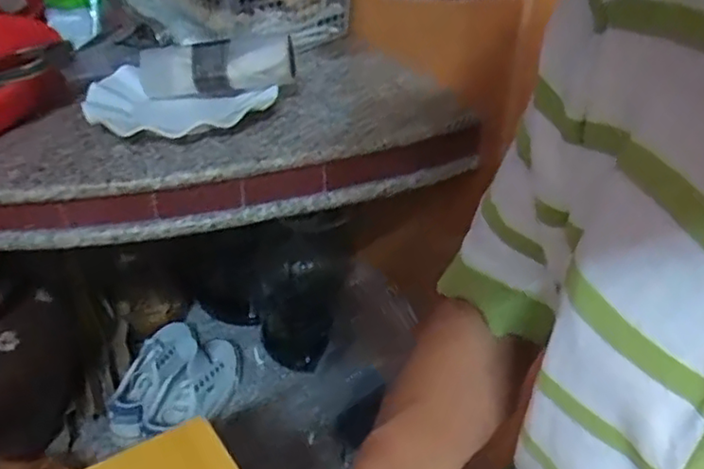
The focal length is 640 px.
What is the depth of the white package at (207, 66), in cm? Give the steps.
Opposite edges: (139, 78), (294, 59)
Physical span ≈ 15.2 cm
Span in the image = √((294 - 139)² + (78 - 59)²) = 156 px
Depth = focal length · physical span / span in the image = 640 · 15.2 / 156 = 62.4 cm
